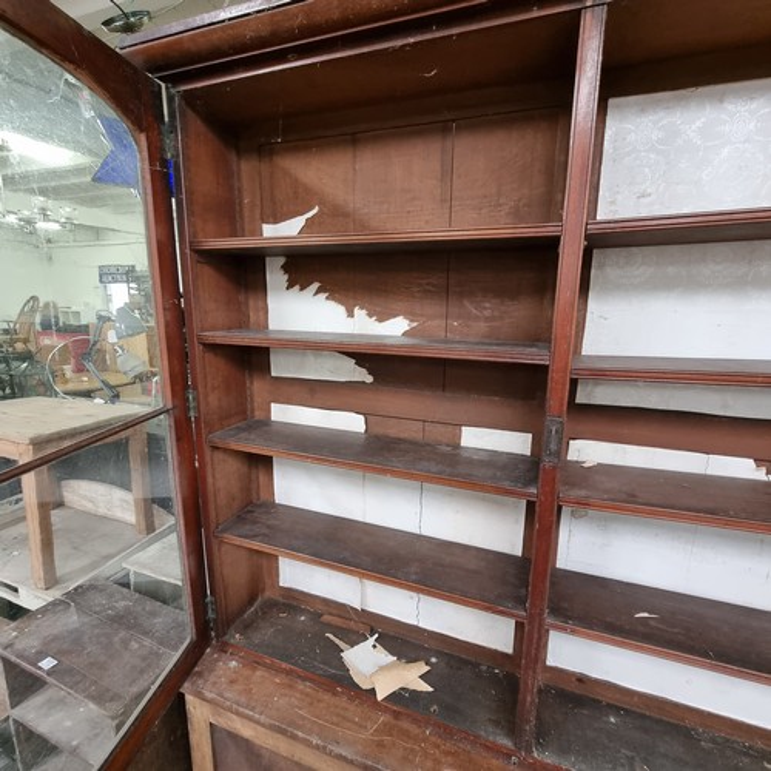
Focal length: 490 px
(1) Distance of the bookcase shelf at (383,346) relative to the wooden shelf board at (383,241)?
Solution: 0.26 meters.
(2) Could you estimate how far the bookcase shelf at (383,346) is from the camera?
Solution: 1.28 meters.
(3) Estimate depth: pixel (105,265).
Solution: 1.39 meters.
(4) Pixel (105,390) — depth?
Solution: 1.40 meters.
(5) What is the distance between the camera and the wooden shelf board at (383,241)?
Solution: 1.24 meters.
(6) 0.7 meters — is pixel (426,134) closer than that to the camera? (Y/N)
Solution: N.
(7) how far away is pixel (764,639) from the camera in this shot
Solution: 1.25 meters.
(8) How much distance lies between pixel (426,134) and pixel (105,390), point to point?
Solution: 1.17 meters.
